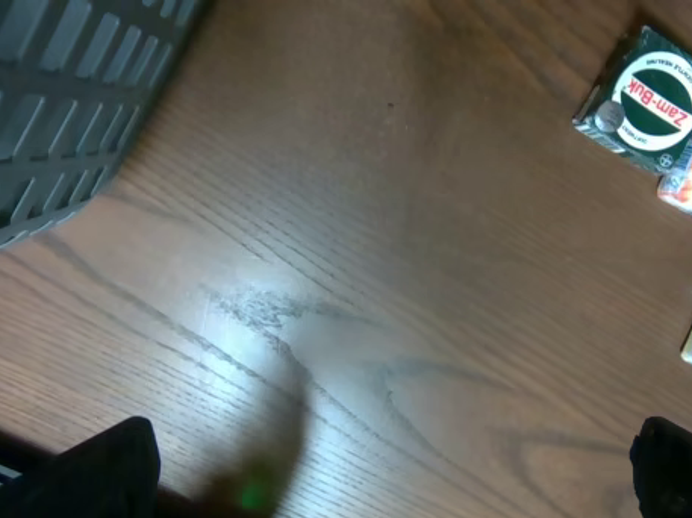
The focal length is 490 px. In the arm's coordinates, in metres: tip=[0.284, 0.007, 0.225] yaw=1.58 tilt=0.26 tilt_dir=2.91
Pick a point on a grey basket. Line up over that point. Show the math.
Grey basket: pixel (35, 74)
Where the gripper would land: (368, 252)
Gap right in the image ~ -0.116 m
Gap up in the image ~ 0.084 m
Image right, in the arm's axes = (cos(yaw), sin(yaw)) = (cos(1.58), sin(1.58)) = (-0.009, 1.000)
Image up, in the arm's axes = (-sin(yaw), cos(yaw)) = (-1.000, -0.009)
Move = gap right * image right + gap up * image up = -0.116 * (-0.009, 1.000) + 0.084 * (-1.000, -0.009) = (-0.083, -0.117) m
Target = tip + move = (0.284, 0.007) + (-0.083, -0.117) = (0.201, -0.110) m
Distance to move = sqrt((-0.083)**2 + (-0.117)**2) = 0.143 m
Lined up before the move (within 0.02 m)? 0.143 >= 0.02, so no
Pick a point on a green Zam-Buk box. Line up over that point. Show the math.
Green Zam-Buk box: pixel (654, 93)
Where the gripper would land: (368, 252)
Gap right in the image ~ 0.168 m
Gap up in the image ~ 0.098 m
Image right, in the arm's axes = (cos(yaw), sin(yaw)) = (cos(1.58), sin(1.58)) = (-0.009, 1.000)
Image up, in the arm's axes = (-sin(yaw), cos(yaw)) = (-1.000, -0.009)
Move = gap right * image right + gap up * image up = 0.168 * (-0.009, 1.000) + 0.098 * (-1.000, -0.009) = (-0.100, 0.167) m
Target = tip + move = (0.284, 0.007) + (-0.100, 0.167) = (0.184, 0.174) m
Distance to move = sqrt((-0.100)**2 + 0.167**2) = 0.195 m
Lined up before the move (within 0.02 m)? 0.195 >= 0.02, so no
